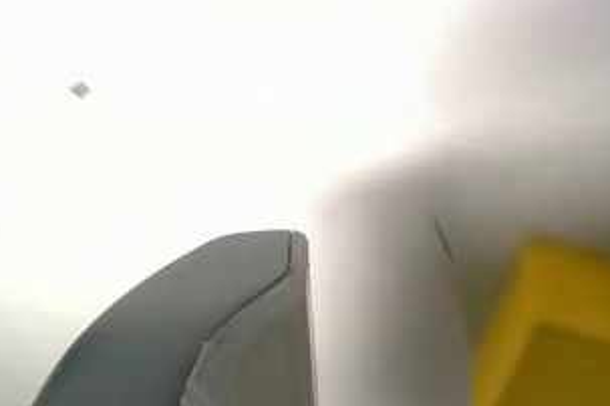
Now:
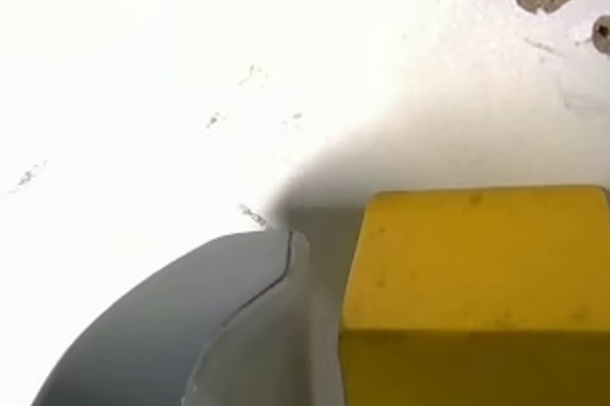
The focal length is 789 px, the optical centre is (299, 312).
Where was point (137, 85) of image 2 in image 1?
[401, 99]
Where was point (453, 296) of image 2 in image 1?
[607, 323]
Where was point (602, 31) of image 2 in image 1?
out of view
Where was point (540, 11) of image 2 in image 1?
out of view
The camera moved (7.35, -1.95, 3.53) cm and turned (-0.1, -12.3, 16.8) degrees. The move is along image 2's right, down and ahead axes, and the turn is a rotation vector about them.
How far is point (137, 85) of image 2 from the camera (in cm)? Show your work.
Same point in image 1: (401, 99)
Lens distortion: small
Without the rotation = (401, 99) rotated by (0.1, 12.3, -16.8) degrees = (507, 42)
Disparity in x = 507 − 137 = 370 px
Pixels from centre = 507 − 299 = 208 px
Depth = (focal length × move right − pixels from centre × move ahead) / disparity = (789 × 7.35 − 208 × 3.53) / 370 = (5799.15 − 734.24) / 370 = 5064.91 / 370 = 13.7 cm
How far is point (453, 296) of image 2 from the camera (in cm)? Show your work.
Same point in image 1: (607, 323)
Lens distortion: small
Without the rotation = (607, 323) rotated by (0.1, 12.3, -16.8) degrees = (809, 196)
Disparity in x = 809 − 453 = 356 px
Pixels from centre = 809 − 299 = 510 px
Depth = (focal length × move right − pixels from centre × move ahead) / disparity = (789 × 7.35 − 510 × 3.53) / 356 = (5799.15 − 1800.3) / 356 = 3998.85 / 356 = 11.2 cm
